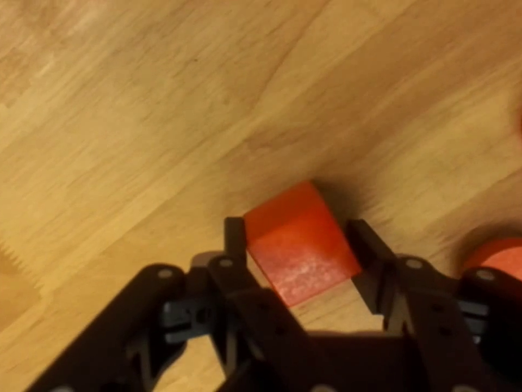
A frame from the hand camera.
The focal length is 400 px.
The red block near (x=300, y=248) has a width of 3.3 centimeters.
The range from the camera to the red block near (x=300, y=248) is 14.8 centimeters.
